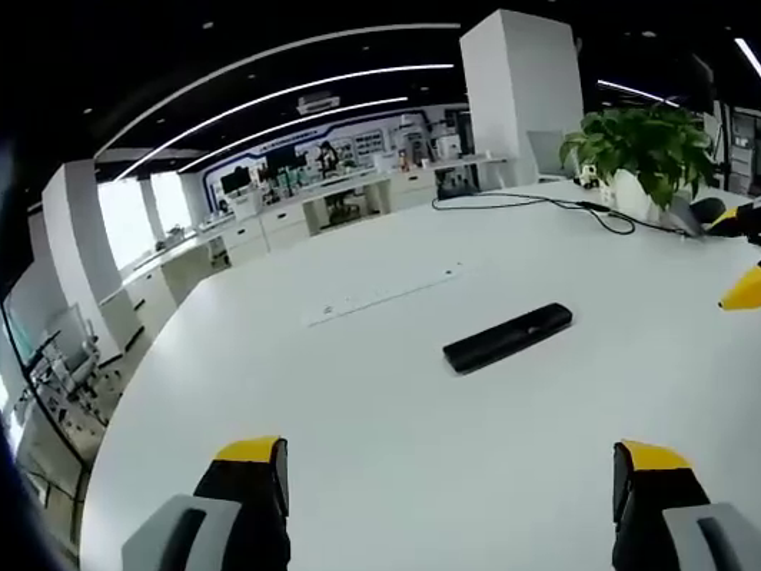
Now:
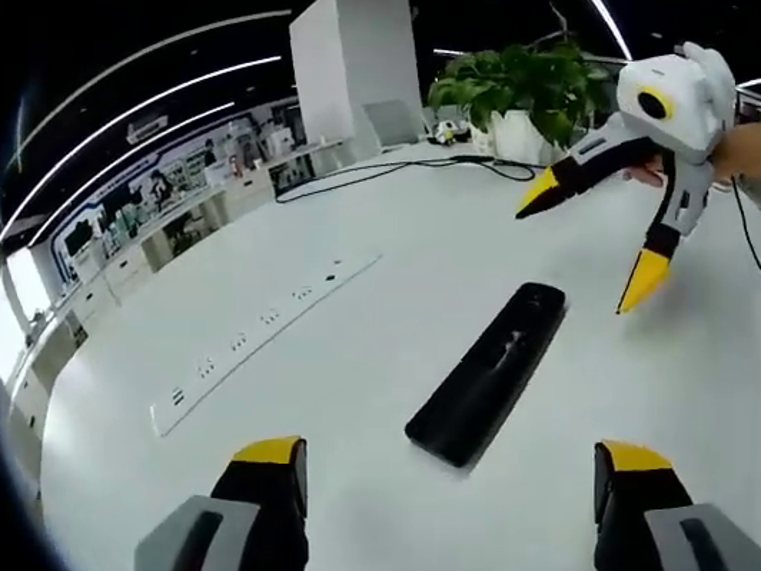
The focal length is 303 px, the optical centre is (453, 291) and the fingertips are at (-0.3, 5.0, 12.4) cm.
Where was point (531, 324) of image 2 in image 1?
[544, 327]
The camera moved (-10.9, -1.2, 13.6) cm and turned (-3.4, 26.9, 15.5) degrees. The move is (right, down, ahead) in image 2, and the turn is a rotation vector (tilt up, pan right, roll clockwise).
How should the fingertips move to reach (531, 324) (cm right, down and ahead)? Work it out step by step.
In image 1: (544, 327)
Lens distortion: small
Corrected for the turn = (544, 327) rotated by (3.4, -26.9, -15.5) degrees = (404, 302)
Disparity in x = 404 − 531 = -127 px
Pixels from centre = 404 − 453 = -49 px
Depth = (focal length × move right − pixels from centre × move ahead) ÷ disparity = (303 × (-10.9) − (-49) × 13.6) ÷ (-127) = (-3302.7 − (-666.4)) ÷ (-127) = -2636.3 ÷ (-127) = 20.8 cm
Right of the camera ≈ 5.5 cm
Down from the camera ≈ 2.3 cm
From the fingertips = (right, down, depth) − fingertips = (5.5, 2.3, 20.8) − (-0.3, 5.0, 12.4) = (5.8, -2.7, 8.4) cm
If I closed now, would that point be between the fingertips? no
